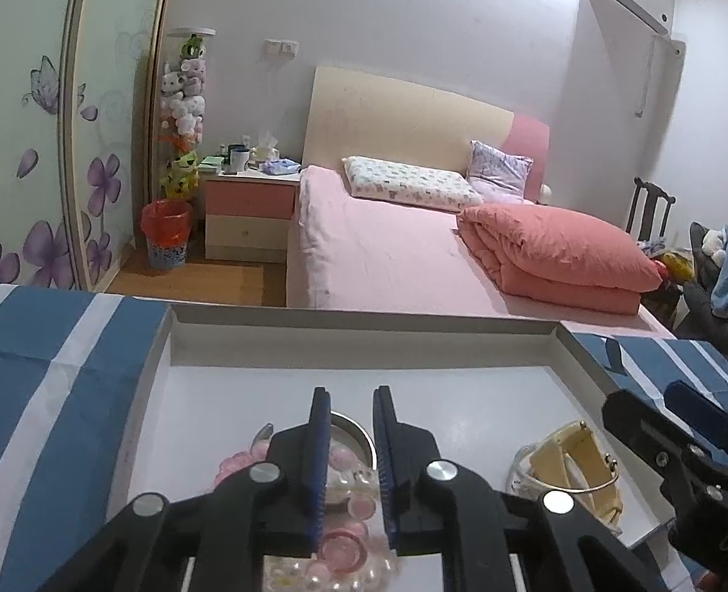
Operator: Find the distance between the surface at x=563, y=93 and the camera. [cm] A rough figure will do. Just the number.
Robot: 198
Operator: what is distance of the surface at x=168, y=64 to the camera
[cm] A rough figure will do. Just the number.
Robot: 147
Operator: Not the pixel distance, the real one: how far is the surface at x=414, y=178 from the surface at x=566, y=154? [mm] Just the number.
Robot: 1277
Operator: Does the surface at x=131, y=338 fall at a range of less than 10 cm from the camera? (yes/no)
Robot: No.
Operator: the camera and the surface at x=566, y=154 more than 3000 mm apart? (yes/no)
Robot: No.
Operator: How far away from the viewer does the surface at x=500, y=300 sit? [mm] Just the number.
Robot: 1110
